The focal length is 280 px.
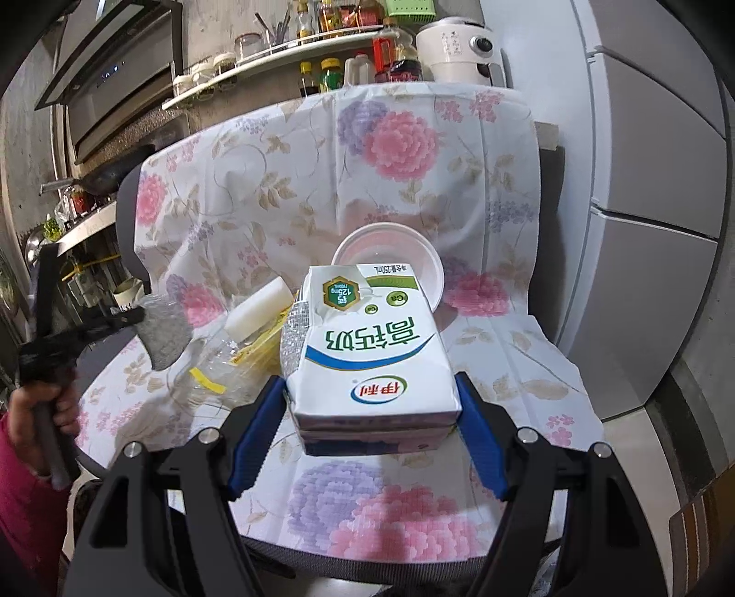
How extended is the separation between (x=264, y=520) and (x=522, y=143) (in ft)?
1.716

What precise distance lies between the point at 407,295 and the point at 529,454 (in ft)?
0.355

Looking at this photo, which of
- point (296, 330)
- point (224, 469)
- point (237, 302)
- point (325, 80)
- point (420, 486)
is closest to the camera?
point (224, 469)

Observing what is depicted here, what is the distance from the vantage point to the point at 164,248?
439mm

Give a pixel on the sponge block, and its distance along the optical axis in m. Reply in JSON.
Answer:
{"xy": [257, 312], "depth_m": 0.355}

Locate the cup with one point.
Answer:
(391, 257)

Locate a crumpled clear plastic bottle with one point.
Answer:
[207,368]

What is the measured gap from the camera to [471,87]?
308 mm

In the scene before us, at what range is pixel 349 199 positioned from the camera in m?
0.383

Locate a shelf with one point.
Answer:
[276,51]

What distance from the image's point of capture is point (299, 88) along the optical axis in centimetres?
65.8

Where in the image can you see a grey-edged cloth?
(166,335)

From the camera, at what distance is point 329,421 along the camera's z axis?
0.318 ft

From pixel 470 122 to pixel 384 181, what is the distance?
157mm

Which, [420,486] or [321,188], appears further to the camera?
[321,188]

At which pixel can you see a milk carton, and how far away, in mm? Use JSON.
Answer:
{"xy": [375, 363], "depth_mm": 117}

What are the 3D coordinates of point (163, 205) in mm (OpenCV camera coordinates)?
(-387, -200, 411)

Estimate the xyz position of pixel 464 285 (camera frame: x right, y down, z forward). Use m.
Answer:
(0.150, -0.038, 0.419)

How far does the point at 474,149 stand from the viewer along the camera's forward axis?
1.077 feet

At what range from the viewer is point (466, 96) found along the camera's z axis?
30.9 cm

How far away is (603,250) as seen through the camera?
1.061ft

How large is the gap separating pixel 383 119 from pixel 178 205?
0.380 meters

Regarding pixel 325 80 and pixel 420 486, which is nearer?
pixel 420 486
